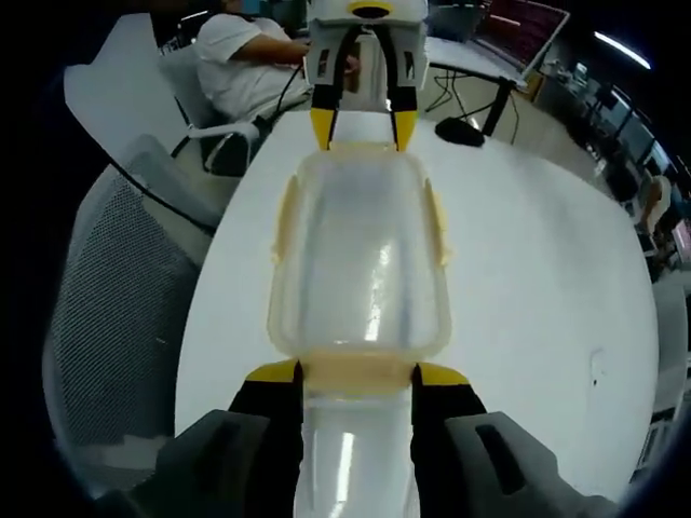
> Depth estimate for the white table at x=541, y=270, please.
Its depth is about 9.7 inches.
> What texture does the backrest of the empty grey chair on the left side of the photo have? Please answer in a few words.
A fine mesh texture.
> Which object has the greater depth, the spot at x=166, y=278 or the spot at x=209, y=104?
It would be the spot at x=209, y=104.
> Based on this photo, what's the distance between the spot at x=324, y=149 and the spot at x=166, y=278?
About 9.9 inches.
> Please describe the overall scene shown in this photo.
The photo is a wide-angle view of an indoor workspace, with a translucent rectangular container above a white table and yellow-tipped gripper jaws at its near and far ends. A person in a white shirt sits beyond the table, and a grey chair stands on the left. A screen and cables are visible in the background, along with more furniture on the right.
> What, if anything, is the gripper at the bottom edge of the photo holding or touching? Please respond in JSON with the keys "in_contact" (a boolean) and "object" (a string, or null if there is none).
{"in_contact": true, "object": "translucent rectangular container with yellowish edges"}
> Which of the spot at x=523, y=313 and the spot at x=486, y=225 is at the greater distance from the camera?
The spot at x=486, y=225, by depth.
